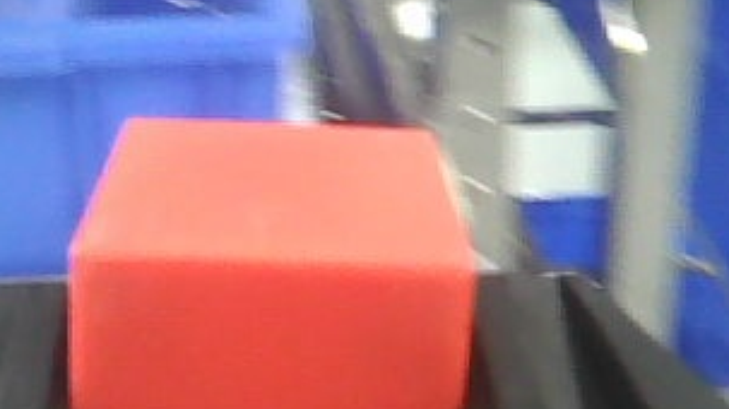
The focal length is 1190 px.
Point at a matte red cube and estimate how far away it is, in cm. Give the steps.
Position in the image: (268, 342)
Edge pixels: (67, 351), (466, 368)
Apparent size = sqrt((466 - 67)^2 + (368 - 351)^2) = 399 px
Physical size ≈ 3.4 cm
Distance from the camera = focal length * physical size / apparent size = 1190 * 3.4 / 399 = 10.1 cm
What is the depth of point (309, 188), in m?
0.11
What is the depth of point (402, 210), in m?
0.11
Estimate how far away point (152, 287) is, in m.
0.10
